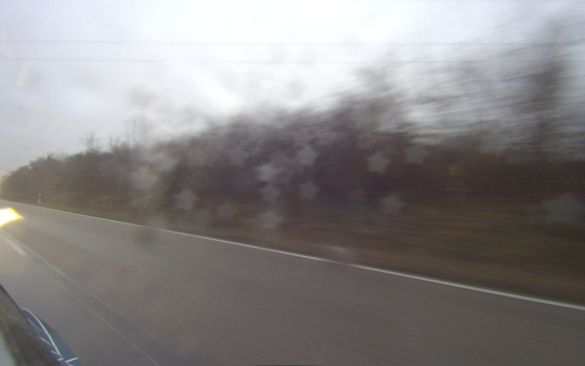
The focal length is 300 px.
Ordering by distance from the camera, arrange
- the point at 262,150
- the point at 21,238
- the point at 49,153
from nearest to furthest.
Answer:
the point at 21,238 < the point at 262,150 < the point at 49,153

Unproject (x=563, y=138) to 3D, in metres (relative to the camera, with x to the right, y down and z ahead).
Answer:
(7.14, -1.10, 7.89)

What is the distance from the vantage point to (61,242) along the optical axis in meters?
8.75

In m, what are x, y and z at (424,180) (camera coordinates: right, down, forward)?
(4.29, -0.05, 9.54)

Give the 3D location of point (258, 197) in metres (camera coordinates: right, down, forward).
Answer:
(-1.34, 0.69, 13.99)

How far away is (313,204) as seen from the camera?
11.5 metres

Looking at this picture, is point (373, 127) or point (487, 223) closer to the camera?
point (487, 223)

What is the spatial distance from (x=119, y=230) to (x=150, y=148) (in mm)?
14076

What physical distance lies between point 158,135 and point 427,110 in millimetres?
20284

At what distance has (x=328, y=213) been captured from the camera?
10563 millimetres

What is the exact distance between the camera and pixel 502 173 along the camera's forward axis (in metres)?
8.27

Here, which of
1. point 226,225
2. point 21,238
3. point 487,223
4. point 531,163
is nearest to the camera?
point 487,223

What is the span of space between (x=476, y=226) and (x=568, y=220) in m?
1.73

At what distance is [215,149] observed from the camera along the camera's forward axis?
1756 cm

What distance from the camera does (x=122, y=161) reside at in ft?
90.7

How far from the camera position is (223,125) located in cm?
1832

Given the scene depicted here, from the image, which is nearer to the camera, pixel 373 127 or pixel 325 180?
pixel 373 127

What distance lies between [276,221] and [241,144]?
5.48 metres

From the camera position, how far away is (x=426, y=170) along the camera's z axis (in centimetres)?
922

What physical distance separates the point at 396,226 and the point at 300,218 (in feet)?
11.7

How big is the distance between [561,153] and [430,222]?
3.46 meters

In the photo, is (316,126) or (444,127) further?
(316,126)

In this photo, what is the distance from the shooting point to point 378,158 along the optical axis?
10302 millimetres
